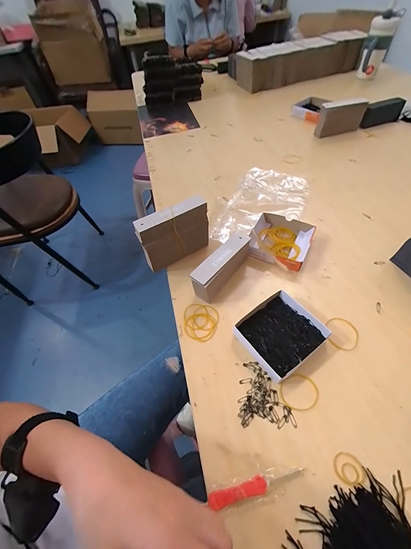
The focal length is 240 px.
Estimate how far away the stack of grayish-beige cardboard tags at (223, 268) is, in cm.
41.7
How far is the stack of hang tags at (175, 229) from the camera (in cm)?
43.7
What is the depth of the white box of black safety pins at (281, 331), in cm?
36.1
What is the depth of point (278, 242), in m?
0.451
